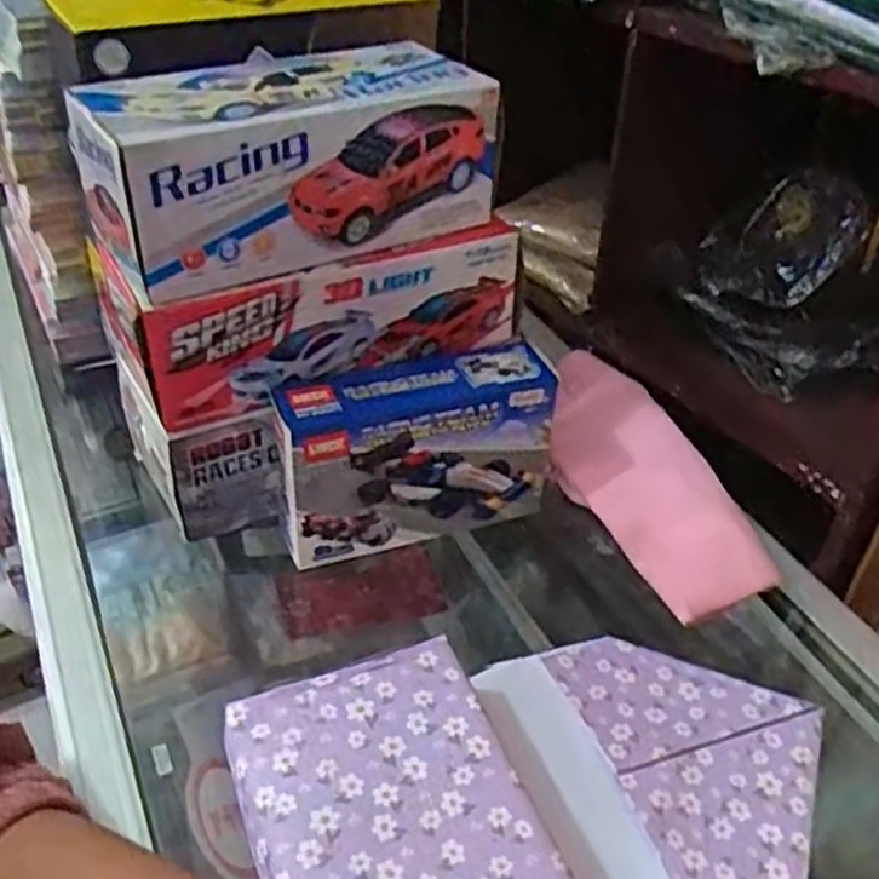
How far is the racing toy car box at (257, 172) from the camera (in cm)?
46.4
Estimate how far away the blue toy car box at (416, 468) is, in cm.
50.4
